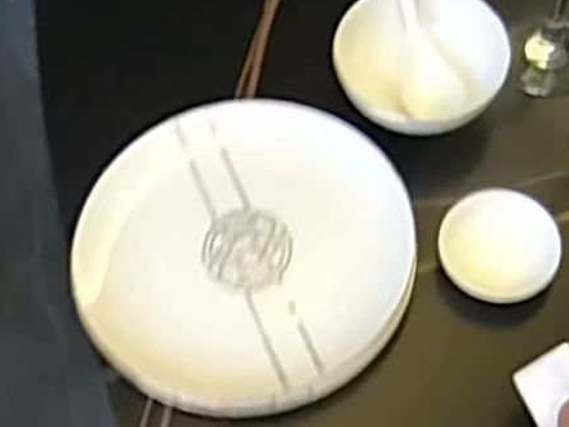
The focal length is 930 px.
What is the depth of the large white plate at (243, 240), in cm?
57.3
